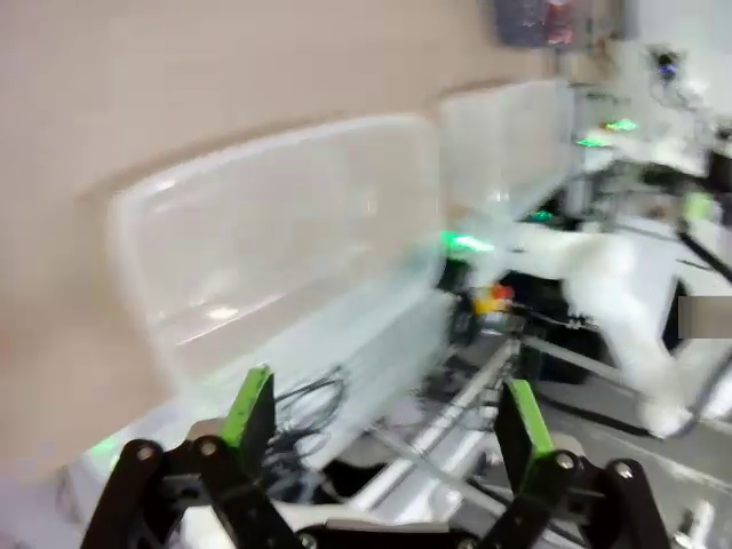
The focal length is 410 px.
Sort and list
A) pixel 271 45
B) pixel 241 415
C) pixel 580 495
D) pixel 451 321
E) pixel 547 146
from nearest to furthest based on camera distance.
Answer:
1. pixel 580 495
2. pixel 241 415
3. pixel 271 45
4. pixel 547 146
5. pixel 451 321

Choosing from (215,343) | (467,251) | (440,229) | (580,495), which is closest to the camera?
(580,495)

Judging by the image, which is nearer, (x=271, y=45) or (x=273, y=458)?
(x=271, y=45)

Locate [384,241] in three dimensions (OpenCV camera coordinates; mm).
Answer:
(26, -54, 575)

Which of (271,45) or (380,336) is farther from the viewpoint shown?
(380,336)

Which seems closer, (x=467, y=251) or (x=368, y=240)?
(x=368, y=240)

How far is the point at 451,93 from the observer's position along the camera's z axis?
604 mm

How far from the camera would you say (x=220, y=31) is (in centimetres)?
32.1

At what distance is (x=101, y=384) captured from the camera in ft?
1.08

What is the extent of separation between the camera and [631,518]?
0.223 feet

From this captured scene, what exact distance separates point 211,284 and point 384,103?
31.4 centimetres

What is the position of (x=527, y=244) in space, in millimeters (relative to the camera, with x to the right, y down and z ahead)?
(351, -79, 854)

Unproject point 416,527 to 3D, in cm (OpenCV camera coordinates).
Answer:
(1.1, 5.2, 7.6)

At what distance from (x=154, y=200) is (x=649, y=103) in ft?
10.62

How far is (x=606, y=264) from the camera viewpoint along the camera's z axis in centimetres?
77.3

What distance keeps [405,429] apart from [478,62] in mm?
821

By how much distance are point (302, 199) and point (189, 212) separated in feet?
0.45

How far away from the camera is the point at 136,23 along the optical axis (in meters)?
0.26

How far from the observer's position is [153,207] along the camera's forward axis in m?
0.33

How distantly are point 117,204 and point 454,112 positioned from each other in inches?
18.82

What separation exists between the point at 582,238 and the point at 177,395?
0.83m

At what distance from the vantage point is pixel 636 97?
7.801 feet

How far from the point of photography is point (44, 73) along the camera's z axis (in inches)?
8.67
